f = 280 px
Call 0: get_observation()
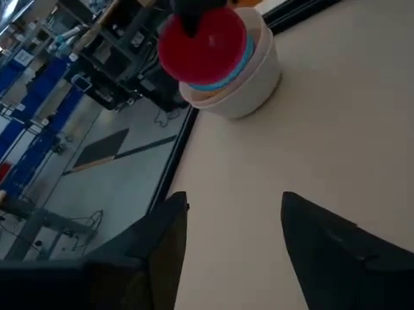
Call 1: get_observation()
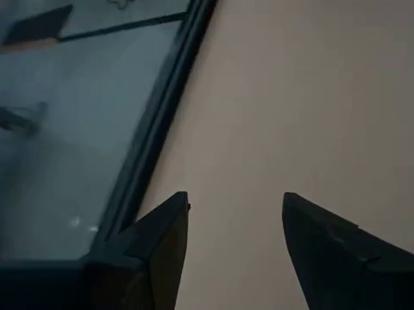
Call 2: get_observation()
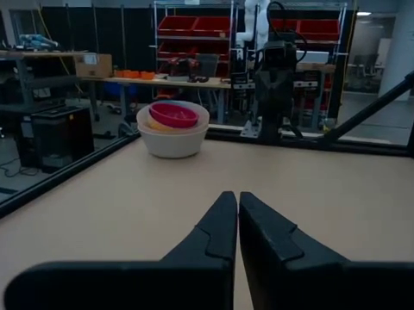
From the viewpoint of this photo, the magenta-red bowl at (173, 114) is 0.7 m away.
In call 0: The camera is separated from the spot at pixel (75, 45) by 3.6 m.
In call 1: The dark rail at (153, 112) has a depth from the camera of 0.3 m.
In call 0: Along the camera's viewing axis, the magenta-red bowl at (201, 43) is 0.3 m out.
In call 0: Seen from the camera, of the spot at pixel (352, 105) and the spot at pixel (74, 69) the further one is the spot at pixel (74, 69).
